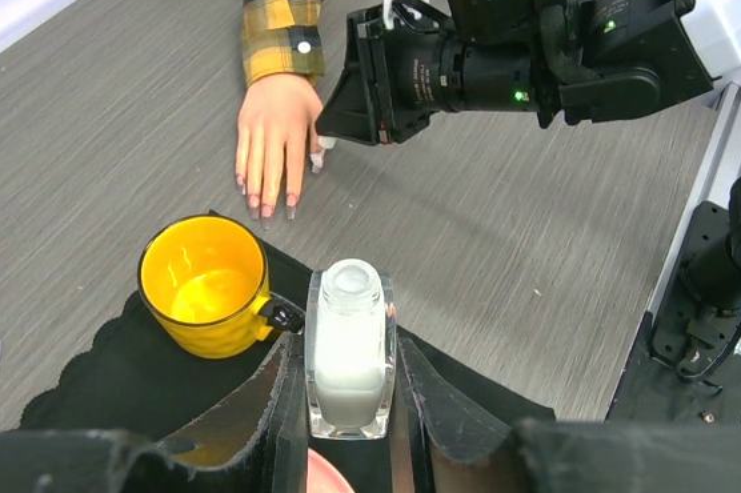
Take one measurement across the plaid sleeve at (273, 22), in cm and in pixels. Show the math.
Real size ≈ 7.9 cm
Edges: (243, 22), (317, 22)
Apparent size = 317 − 243 = 74 px
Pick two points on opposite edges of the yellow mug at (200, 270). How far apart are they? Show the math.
Real size ≈ 10.8 cm
Edges: (173, 224), (247, 347)
Apparent size = √((247 − 173)² + (347 − 224)²) = 144 px
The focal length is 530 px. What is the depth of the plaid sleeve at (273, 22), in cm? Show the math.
Distance from the camera = focal length × real size / apparent size = 530 × 7.9 / 74 = 56.6 cm
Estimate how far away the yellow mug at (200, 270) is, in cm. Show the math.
Distance from the camera = focal length × real size / apparent size = 530 × 10.8 / 144 = 39.8 cm
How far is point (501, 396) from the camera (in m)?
0.425
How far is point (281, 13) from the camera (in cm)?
53.6
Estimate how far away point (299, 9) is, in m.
0.539
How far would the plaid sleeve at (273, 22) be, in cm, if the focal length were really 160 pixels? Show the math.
Distance from the camera = focal length × real size / apparent size = 160 × 7.9 / 74 = 17.1 cm
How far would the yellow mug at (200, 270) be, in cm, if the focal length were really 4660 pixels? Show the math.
Distance from the camera = focal length × real size / apparent size = 4660 × 10.8 / 144 = 349.5 cm
